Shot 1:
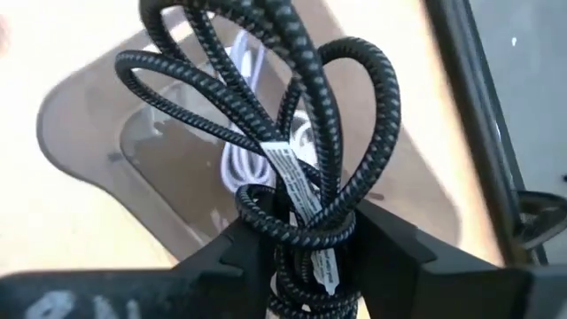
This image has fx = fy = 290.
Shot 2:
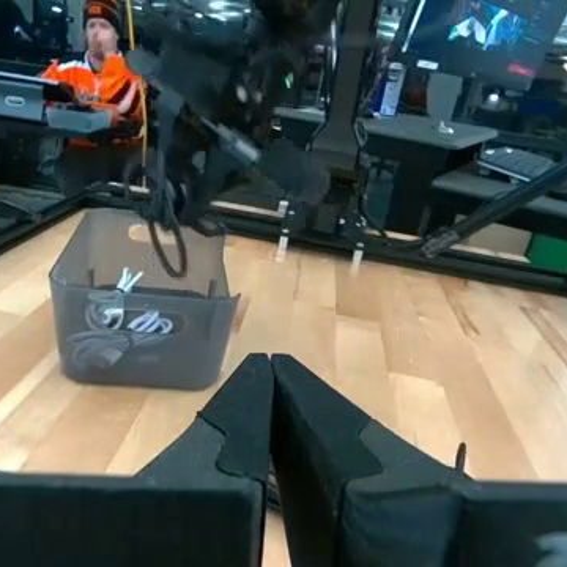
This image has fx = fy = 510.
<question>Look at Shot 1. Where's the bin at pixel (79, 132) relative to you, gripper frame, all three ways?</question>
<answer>Approximately 13.4 cm to the left, 1.0 cm up and 7.1 cm forward.</answer>
